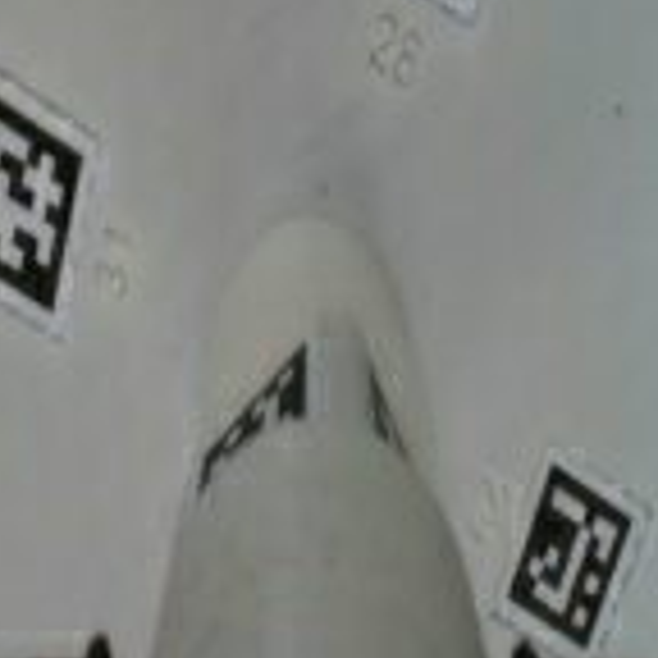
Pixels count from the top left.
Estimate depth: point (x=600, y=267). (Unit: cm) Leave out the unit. 15.1
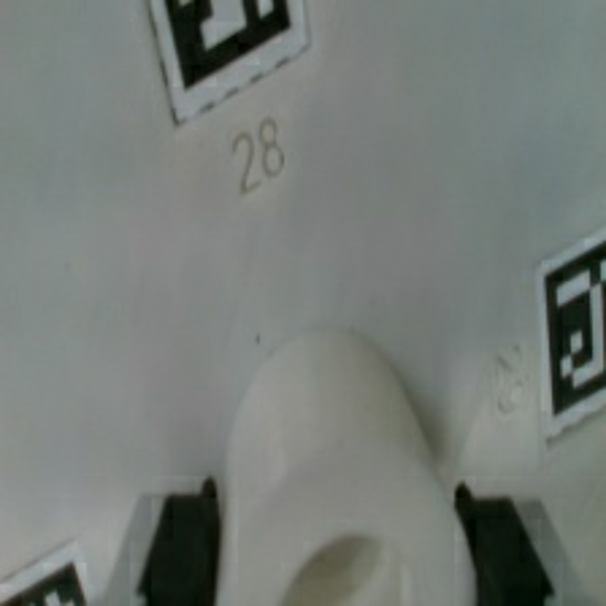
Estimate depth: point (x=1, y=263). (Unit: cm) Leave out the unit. 7.8
